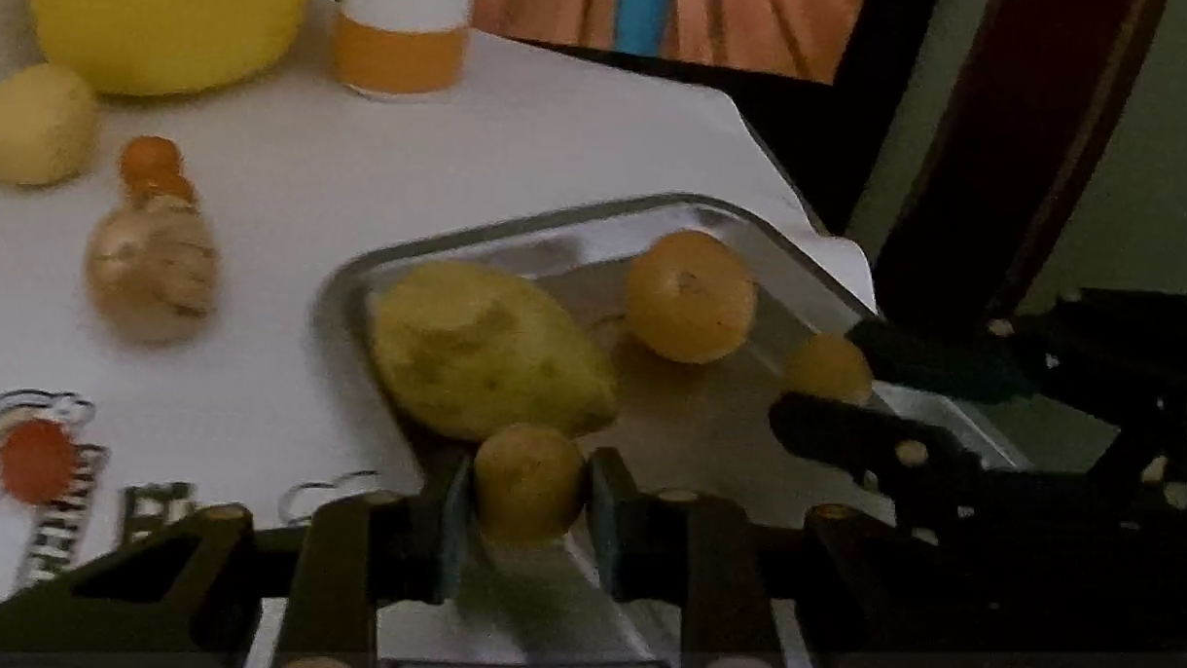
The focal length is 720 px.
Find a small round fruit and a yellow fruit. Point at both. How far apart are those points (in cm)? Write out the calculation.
Small round fruit: at (692, 295), depth ~ 24.1 cm
Yellow fruit: at (37, 128), depth ~ 25.5 cm
Difference across the image ~ 27.9 cm
Depth difference = 25.5 - 24.1 = 1.4 cm
Distance = sqrt(difference across the image**2 + depth difference**2) = sqrt(27.9**2 + 1.4**2) = 27.9 cm
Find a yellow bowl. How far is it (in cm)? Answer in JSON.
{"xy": [140, 18], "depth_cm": 29.7}
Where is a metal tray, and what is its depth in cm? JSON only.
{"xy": [692, 426], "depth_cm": 23.8}
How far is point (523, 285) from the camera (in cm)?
20.4
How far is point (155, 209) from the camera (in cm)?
21.2
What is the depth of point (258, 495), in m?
0.189
